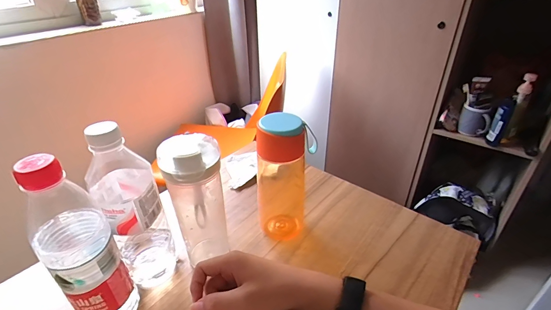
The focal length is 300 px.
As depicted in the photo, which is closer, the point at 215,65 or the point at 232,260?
the point at 232,260

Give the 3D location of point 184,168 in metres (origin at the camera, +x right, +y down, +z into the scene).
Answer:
(-0.100, 0.015, 0.330)

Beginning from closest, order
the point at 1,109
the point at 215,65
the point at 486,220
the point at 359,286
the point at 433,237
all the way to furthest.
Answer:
the point at 359,286 < the point at 433,237 < the point at 1,109 < the point at 486,220 < the point at 215,65

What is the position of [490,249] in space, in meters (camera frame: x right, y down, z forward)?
(0.905, 0.398, 1.274)

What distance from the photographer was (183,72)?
1.531 metres

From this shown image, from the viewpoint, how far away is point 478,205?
4.011ft

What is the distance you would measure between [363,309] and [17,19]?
1.364 metres

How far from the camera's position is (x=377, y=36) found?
1.097 m

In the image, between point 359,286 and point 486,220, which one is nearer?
point 359,286

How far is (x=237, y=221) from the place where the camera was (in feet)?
1.681

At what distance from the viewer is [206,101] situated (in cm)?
165.8

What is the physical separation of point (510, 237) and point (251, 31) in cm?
148.5

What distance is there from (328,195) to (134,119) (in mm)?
1235

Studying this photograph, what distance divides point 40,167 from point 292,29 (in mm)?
1314

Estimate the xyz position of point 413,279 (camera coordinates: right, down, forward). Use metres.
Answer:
(0.188, 0.170, 0.413)

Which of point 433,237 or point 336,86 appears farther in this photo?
point 336,86

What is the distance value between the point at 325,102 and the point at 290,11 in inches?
17.22

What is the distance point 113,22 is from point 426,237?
1.331m

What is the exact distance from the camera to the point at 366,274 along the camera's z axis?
0.420 metres

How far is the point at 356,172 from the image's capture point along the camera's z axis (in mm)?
1488

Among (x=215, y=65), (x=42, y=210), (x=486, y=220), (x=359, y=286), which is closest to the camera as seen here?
(x=42, y=210)

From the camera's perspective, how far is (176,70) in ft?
4.950

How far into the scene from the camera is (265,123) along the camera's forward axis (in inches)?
15.35
